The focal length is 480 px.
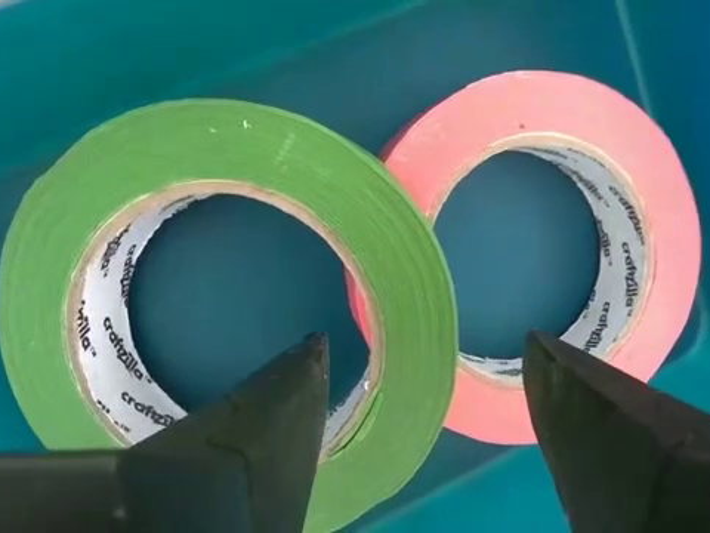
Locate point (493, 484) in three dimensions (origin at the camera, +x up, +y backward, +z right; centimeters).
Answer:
(-8.2, -17.6, 5.2)

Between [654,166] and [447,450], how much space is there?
4.87 inches

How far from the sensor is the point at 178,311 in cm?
15.9

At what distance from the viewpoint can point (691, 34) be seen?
0.476ft

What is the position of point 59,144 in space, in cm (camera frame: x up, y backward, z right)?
(3.6, -14.6, -8.7)

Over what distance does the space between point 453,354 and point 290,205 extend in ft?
0.175

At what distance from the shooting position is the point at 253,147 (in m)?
0.111

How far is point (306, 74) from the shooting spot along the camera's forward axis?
0.153 metres

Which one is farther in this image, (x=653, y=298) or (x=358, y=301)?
(x=653, y=298)

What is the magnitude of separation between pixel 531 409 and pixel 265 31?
0.129 meters

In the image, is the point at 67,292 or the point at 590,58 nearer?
the point at 67,292

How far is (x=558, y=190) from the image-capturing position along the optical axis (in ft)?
0.558

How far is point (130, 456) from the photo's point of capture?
1.42 inches

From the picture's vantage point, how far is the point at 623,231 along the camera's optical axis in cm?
15.9

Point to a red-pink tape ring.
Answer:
(583, 222)

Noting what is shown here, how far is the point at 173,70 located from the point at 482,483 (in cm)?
17.6

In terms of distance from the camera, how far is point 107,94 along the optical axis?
13.7 cm

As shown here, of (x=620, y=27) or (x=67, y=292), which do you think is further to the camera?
(x=620, y=27)

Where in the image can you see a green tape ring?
(212, 282)
